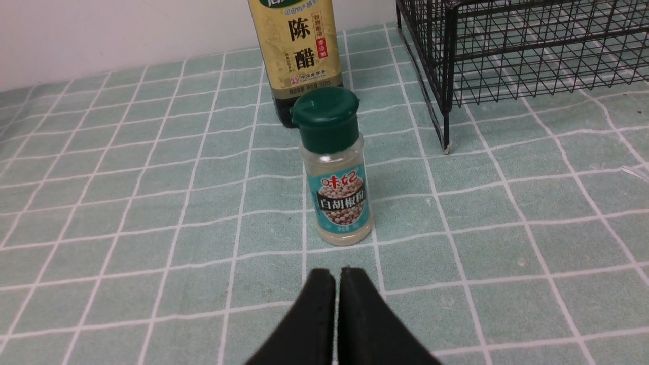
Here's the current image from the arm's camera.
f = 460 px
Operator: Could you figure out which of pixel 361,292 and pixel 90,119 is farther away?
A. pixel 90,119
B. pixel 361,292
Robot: A
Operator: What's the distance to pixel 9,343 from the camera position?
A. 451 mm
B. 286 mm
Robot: B
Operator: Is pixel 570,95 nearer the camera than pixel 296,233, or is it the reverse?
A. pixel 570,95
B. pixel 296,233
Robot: B
